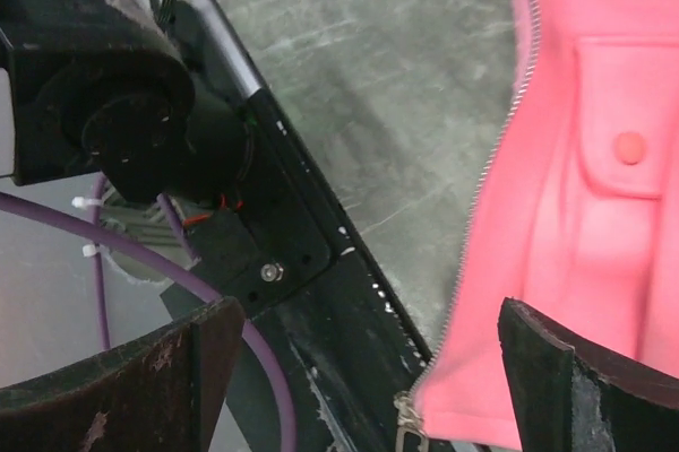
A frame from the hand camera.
Question: From the wrist camera view, how far is the flap pocket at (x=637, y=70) from the fingertips? Use cm.
Answer: 18.9

Question: Can you confirm the zipper lies to the right of the end effector? Yes or no?
Answer: Yes

Question: find the forward offset of the zipper from the fingertips along the tool axis
Use cm.
Answer: 1.6

